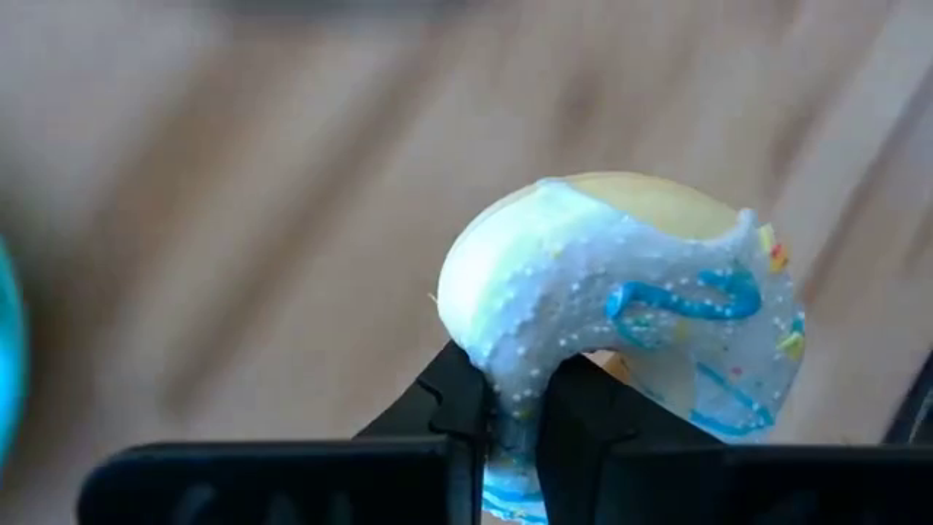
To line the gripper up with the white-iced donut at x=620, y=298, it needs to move 15 millimetres to the right.
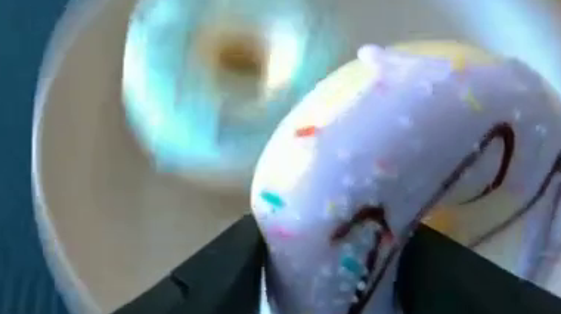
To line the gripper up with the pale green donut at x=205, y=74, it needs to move 40 millimetres to the left.
